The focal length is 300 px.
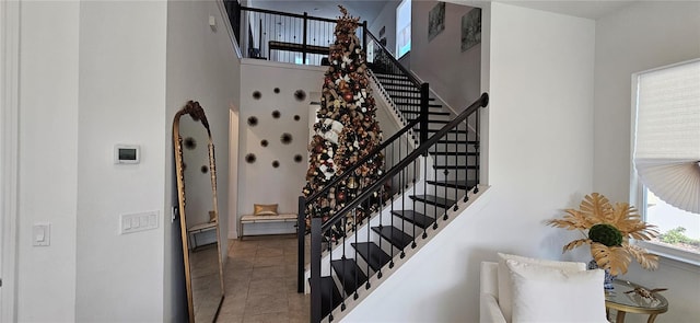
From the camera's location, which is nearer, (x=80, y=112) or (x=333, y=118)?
(x=80, y=112)

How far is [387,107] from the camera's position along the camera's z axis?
16.3 feet

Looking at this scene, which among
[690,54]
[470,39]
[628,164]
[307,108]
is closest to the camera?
[690,54]

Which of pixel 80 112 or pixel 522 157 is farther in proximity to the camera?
pixel 522 157

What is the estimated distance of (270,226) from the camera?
5.43 m

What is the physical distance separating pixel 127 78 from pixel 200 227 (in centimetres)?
124

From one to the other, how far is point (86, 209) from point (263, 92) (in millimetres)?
4020

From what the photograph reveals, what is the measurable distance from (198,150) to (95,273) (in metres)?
1.10

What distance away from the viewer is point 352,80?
387 cm

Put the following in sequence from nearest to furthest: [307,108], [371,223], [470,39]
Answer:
1. [371,223]
2. [470,39]
3. [307,108]

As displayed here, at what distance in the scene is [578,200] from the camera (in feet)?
8.67

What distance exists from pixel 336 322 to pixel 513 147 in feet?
6.31

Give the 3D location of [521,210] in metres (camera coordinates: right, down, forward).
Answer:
(1.41, 0.41, 2.49)

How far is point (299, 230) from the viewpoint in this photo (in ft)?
10.6

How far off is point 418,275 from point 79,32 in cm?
262

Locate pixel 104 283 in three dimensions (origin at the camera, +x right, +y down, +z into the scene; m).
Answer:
(-1.43, 0.71, 1.76)

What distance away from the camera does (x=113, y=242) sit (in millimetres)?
1771

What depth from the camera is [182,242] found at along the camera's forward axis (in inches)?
87.7

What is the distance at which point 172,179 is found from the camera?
2033 mm

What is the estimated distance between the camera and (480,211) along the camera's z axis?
2.39 m

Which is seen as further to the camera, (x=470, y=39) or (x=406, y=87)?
(x=406, y=87)

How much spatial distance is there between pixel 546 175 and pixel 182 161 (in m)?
2.87

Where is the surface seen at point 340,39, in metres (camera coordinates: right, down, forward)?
(-0.12, -1.56, 3.90)
